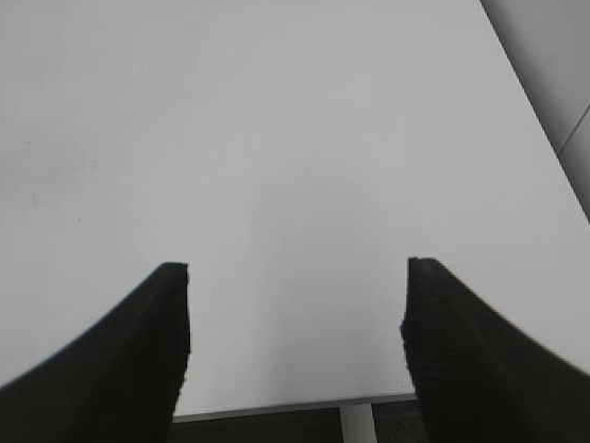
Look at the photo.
**Question:** Find the depth of the spot at (49, 100). Measure in inches. Tell me briefly.
**Answer:** The z-distance from the camera to the spot at (49, 100) is 18.7 inches.

**Question:** Report the depth value at the spot at (5, 169). Measure in inches. Tell me briefly.
**Answer:** Seen from the camera, the spot at (5, 169) lies at a depth of 17.0 inches.

**Question:** What distance is there between the spot at (201, 127) and the spot at (435, 337)? Measure in inches. Tell me briefly.
**Answer:** The distance of the spot at (201, 127) from the spot at (435, 337) is about 15.5 inches.

